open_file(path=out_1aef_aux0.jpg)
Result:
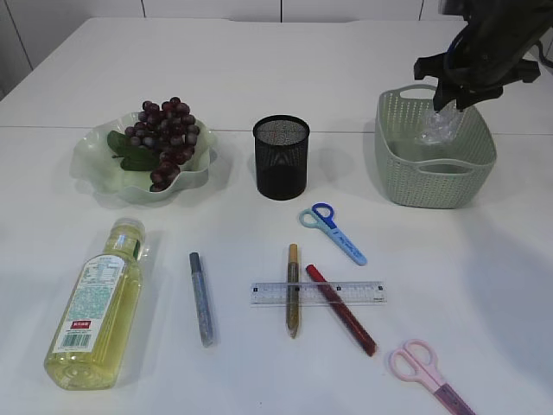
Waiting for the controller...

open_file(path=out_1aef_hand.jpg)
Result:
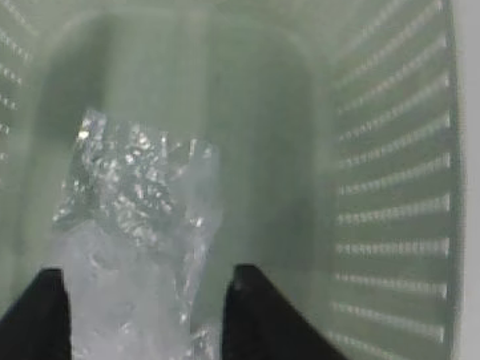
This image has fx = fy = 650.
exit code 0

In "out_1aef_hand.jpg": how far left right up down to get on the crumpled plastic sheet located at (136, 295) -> 0.1 cm to the left, 8.4 cm down.
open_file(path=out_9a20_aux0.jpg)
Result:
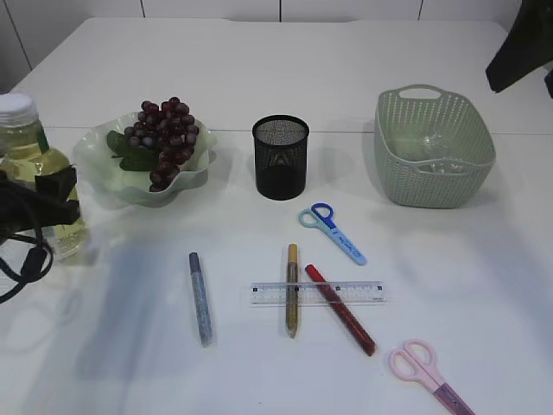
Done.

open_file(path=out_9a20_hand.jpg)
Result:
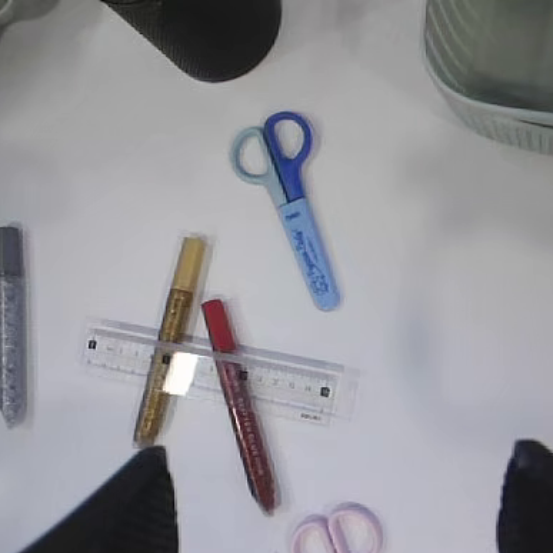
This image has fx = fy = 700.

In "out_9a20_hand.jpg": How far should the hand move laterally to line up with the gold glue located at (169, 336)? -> 9.4 cm to the left.
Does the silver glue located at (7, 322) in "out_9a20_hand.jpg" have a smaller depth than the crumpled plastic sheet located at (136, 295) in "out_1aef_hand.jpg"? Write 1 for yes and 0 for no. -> 0
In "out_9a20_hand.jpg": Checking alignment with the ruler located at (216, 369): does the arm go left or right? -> Left.
